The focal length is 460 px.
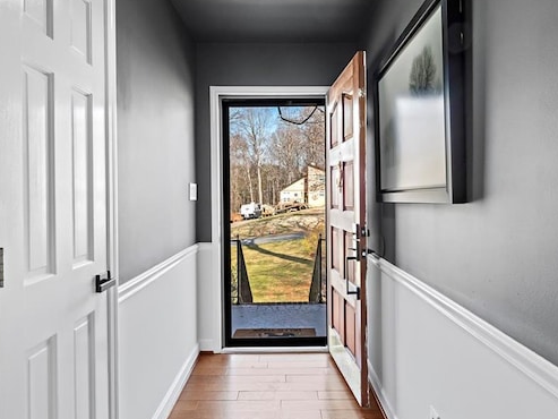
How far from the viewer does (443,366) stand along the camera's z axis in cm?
175

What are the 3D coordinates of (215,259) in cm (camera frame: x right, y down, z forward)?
(-51, 41, 378)

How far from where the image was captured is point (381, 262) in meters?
2.69

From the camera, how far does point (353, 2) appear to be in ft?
9.81

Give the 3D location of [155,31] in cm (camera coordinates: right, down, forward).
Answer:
(-69, -100, 256)

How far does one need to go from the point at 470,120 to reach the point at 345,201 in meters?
1.57

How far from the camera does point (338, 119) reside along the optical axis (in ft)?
10.5

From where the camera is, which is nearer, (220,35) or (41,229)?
(41,229)

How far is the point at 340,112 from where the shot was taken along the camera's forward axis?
3169 mm

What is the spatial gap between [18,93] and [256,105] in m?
2.85

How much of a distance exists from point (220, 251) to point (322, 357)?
116cm

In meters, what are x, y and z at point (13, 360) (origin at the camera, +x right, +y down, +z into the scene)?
(-0.67, 0.38, 1.18)

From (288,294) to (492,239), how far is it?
2.80 meters

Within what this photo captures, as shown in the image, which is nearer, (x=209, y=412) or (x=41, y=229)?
(x=41, y=229)

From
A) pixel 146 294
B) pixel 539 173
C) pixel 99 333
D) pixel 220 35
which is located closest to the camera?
pixel 539 173

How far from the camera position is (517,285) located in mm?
1220

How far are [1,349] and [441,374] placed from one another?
1460 millimetres

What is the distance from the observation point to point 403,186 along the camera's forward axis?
2.16m

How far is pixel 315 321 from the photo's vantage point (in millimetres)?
4032

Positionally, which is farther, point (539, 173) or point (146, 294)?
point (146, 294)

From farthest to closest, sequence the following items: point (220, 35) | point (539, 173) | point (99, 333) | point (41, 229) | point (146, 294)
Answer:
point (220, 35)
point (146, 294)
point (99, 333)
point (41, 229)
point (539, 173)

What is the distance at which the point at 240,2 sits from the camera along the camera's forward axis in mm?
2983

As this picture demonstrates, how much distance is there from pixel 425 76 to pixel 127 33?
1.31 metres
